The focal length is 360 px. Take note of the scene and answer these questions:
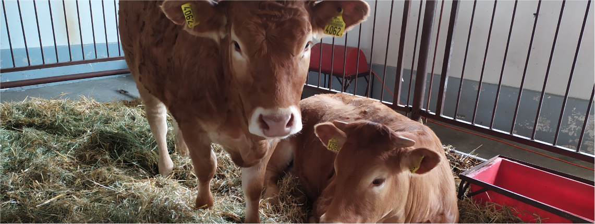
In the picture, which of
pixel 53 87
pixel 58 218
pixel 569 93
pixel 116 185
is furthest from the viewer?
pixel 53 87

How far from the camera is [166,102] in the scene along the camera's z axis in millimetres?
2176

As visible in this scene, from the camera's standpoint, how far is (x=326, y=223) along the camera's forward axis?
1.78m

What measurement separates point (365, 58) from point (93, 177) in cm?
566

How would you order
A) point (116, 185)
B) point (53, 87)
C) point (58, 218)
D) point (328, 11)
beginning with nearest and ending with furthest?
point (328, 11) → point (58, 218) → point (116, 185) → point (53, 87)

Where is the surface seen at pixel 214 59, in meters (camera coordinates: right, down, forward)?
(-0.43, -0.27, 1.84)

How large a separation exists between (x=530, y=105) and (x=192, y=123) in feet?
18.5

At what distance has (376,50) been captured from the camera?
7512 millimetres

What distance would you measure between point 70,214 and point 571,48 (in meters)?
6.18

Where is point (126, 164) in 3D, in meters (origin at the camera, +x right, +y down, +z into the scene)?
(-1.41, 0.43, 2.94)

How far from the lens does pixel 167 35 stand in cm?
202

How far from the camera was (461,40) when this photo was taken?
6199mm

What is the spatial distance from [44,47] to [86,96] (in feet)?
6.20

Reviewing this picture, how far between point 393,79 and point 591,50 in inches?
126

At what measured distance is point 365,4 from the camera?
1.73 meters

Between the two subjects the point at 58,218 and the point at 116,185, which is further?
the point at 116,185

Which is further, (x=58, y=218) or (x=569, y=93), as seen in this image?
(x=569, y=93)

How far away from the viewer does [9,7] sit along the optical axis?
5887 millimetres

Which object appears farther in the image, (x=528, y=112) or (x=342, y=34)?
(x=528, y=112)

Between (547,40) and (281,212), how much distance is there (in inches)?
196

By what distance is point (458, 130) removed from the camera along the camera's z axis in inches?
225

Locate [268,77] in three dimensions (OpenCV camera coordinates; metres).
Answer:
(-0.12, -0.14, 1.45)

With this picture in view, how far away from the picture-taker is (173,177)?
115 inches
